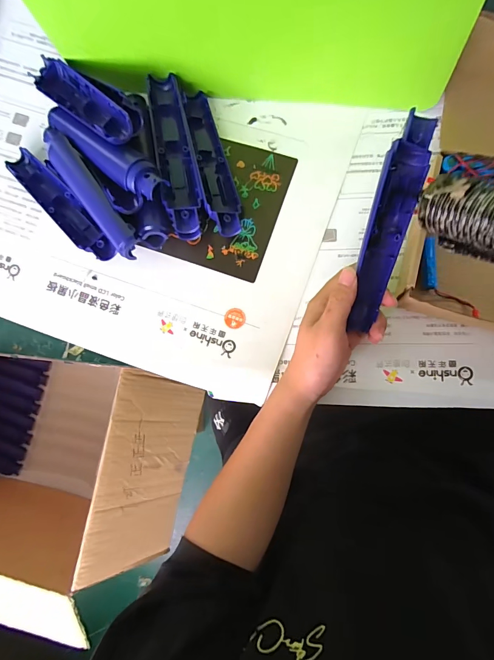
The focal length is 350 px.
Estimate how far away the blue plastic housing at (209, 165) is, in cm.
37.7
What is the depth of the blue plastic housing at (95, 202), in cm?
36.1
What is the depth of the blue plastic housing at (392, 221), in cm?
28.9
